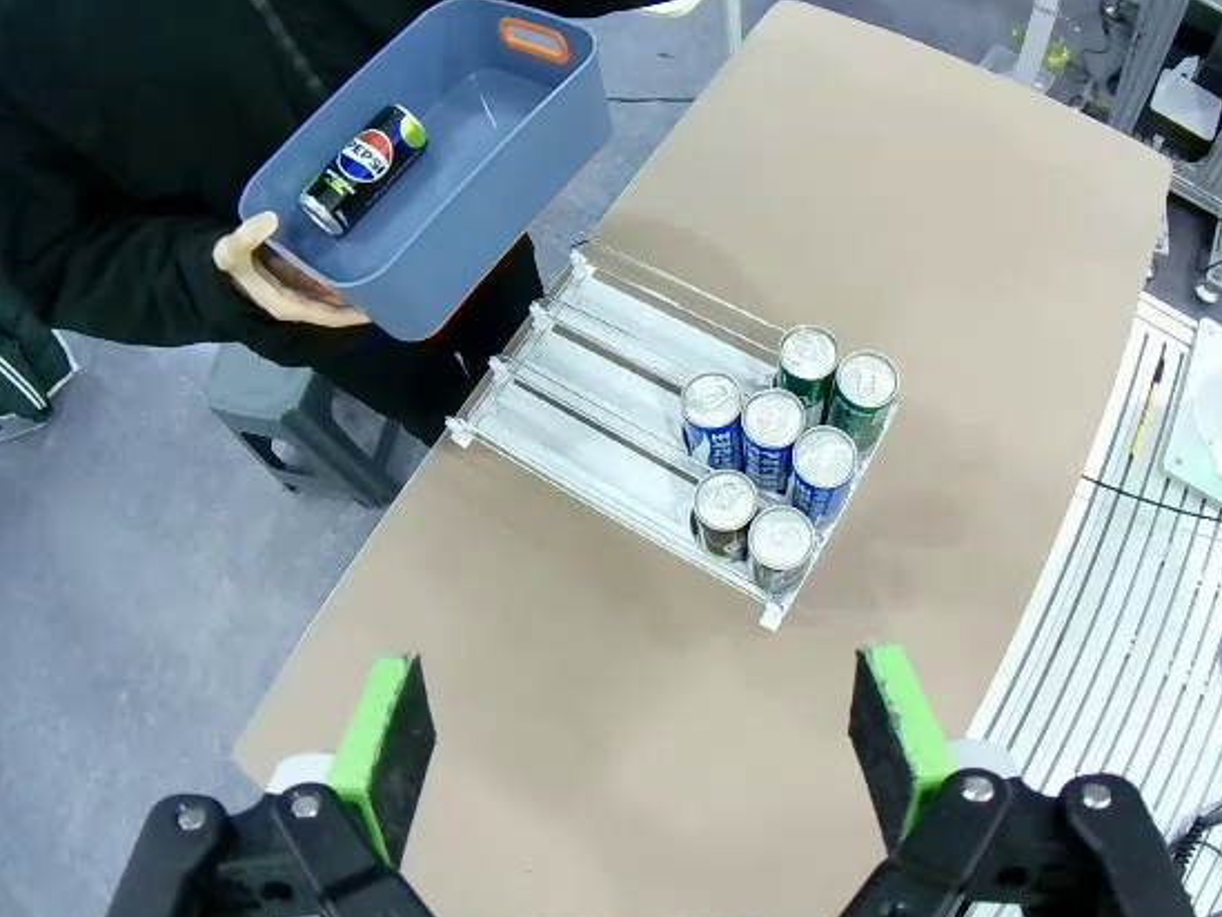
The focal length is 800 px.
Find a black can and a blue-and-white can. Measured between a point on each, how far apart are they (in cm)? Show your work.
Black can: at (388, 143), depth ≈ 62.6 cm
Blue-and-white can: at (824, 455), depth ≈ 61.6 cm
Offset across the image ≈ 44.2 cm
Depth offset = 62.6 − 61.6 = 1.0 cm
Straight-line distance = √(offset across the image² + depth offset²) = √(44.2² + 1.0²) = 44.2 cm
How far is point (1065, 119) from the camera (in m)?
0.89
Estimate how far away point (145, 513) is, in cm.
181.8
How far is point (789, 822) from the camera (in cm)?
63.7
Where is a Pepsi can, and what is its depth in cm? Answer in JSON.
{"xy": [775, 415], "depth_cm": 63.4}
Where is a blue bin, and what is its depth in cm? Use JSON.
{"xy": [501, 85], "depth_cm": 69.3}
